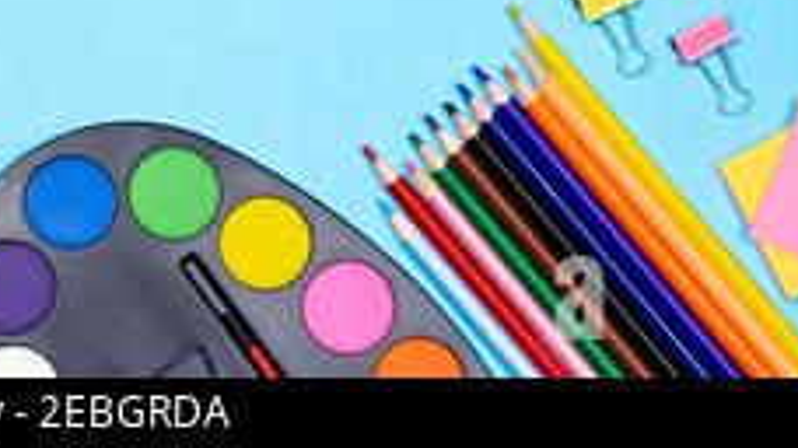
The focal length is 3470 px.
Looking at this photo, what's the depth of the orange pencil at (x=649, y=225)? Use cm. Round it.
about 109 centimetres
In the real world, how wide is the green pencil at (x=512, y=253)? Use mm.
about 7 millimetres
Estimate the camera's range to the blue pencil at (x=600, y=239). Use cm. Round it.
about 108 centimetres
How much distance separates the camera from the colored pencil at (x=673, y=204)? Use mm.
about 1095 millimetres
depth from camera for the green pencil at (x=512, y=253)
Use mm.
about 1082 millimetres
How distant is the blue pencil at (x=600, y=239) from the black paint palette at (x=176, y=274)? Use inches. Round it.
about 5 inches
